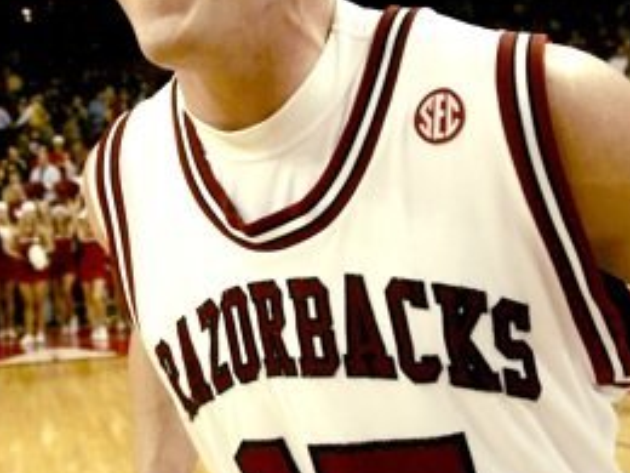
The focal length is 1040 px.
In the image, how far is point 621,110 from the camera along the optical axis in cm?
103

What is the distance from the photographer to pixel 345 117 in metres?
1.18

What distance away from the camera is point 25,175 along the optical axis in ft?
48.6

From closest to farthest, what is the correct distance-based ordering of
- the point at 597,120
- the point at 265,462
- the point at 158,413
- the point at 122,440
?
the point at 597,120, the point at 265,462, the point at 158,413, the point at 122,440

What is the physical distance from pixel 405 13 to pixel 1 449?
18.5 feet

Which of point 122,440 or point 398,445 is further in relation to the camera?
point 122,440

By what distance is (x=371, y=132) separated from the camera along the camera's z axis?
3.80 feet

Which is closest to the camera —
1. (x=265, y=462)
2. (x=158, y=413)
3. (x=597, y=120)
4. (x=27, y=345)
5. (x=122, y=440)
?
(x=597, y=120)

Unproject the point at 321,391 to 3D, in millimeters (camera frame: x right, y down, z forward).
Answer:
(5, 168, 1157)

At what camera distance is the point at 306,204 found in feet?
3.84

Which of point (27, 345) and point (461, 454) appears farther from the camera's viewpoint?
point (27, 345)

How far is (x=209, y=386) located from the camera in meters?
1.29

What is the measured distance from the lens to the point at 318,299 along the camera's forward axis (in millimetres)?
1161

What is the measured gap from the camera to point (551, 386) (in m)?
1.10

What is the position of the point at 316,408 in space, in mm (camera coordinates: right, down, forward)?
(0, 187, 1158)

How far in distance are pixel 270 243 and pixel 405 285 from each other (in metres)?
0.17

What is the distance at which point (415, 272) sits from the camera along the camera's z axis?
111 centimetres

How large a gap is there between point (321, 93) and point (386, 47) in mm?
94

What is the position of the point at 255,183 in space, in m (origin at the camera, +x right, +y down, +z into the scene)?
(-0.07, -0.06, 1.23)

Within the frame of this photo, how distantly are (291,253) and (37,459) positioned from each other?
5.27 meters

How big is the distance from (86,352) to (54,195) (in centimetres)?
331

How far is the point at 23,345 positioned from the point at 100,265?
1338mm
